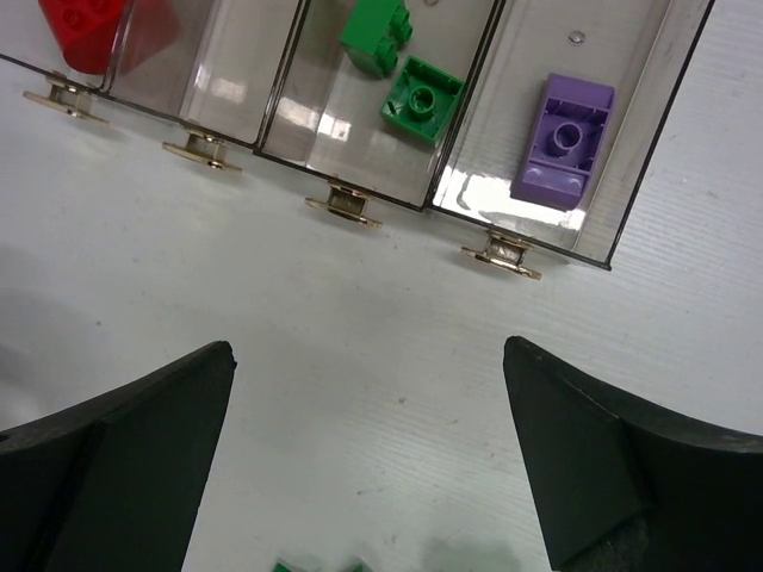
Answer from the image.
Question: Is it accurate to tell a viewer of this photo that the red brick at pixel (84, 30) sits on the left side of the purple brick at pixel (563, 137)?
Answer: yes

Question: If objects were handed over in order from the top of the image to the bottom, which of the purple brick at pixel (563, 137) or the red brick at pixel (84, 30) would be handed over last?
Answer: the purple brick

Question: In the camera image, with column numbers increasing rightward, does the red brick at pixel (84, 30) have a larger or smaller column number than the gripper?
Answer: smaller

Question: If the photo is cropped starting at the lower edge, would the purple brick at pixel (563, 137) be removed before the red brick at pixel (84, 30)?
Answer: yes

